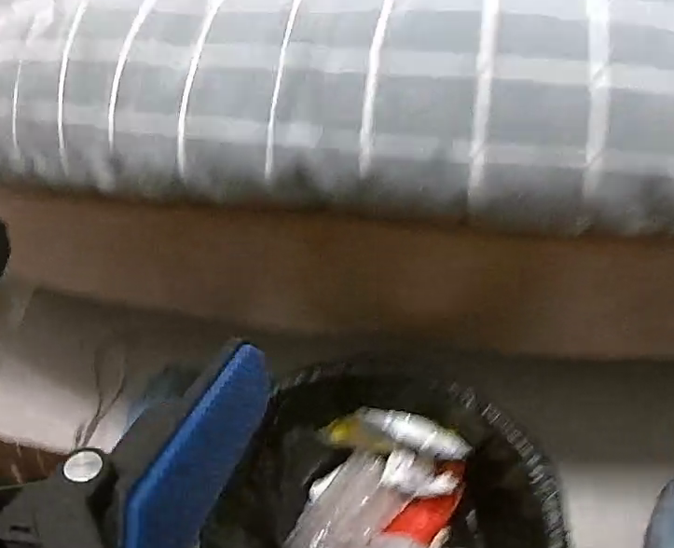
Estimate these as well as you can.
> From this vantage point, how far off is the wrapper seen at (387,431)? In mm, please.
456 mm
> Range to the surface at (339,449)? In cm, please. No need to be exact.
55 cm
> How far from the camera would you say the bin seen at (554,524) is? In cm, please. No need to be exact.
35 cm
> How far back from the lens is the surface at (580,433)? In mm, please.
606 mm
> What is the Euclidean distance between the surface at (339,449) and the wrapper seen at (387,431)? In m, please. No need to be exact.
0.11 m
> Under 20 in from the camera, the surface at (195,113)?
yes
